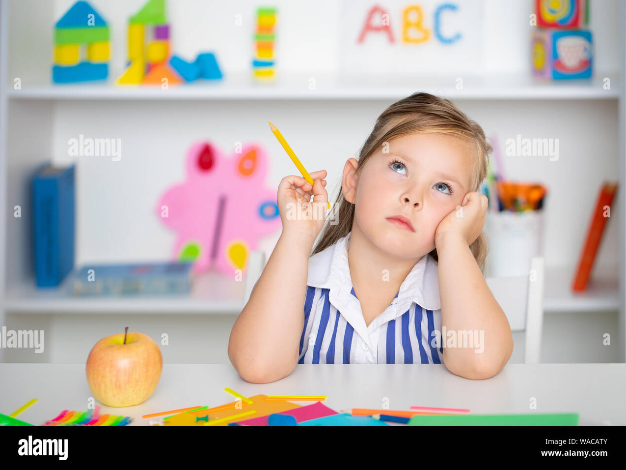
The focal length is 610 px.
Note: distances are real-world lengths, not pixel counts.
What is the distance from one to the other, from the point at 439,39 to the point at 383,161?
35.7 inches

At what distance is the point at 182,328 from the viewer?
188 centimetres

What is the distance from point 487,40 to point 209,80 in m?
0.79

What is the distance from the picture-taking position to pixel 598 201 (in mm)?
1622

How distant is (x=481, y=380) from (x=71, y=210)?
4.35 feet

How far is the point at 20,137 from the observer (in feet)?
5.15

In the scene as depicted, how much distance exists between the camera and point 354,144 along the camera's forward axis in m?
1.79

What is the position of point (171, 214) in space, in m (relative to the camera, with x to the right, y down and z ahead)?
(-0.42, -0.06, 1.80)

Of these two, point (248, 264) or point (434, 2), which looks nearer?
point (248, 264)

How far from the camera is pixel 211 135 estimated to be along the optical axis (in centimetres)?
179

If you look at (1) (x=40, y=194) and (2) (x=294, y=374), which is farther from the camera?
(1) (x=40, y=194)

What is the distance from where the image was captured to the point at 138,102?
5.84 feet

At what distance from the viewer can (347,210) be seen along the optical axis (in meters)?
1.15

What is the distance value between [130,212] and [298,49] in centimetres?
69

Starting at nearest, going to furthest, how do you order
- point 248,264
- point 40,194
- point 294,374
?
point 294,374
point 248,264
point 40,194

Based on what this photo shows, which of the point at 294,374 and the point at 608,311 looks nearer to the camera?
the point at 294,374

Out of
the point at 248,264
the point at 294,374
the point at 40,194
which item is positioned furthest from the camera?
the point at 40,194

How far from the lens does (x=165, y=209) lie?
1.80 m

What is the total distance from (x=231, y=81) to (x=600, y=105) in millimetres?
1064

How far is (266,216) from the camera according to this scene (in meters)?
1.79

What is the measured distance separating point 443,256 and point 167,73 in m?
1.01

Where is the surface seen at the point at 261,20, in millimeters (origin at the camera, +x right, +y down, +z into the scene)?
(-137, -572, 1629)

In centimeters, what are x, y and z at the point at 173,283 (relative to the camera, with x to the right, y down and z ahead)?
(-37, 13, 161)
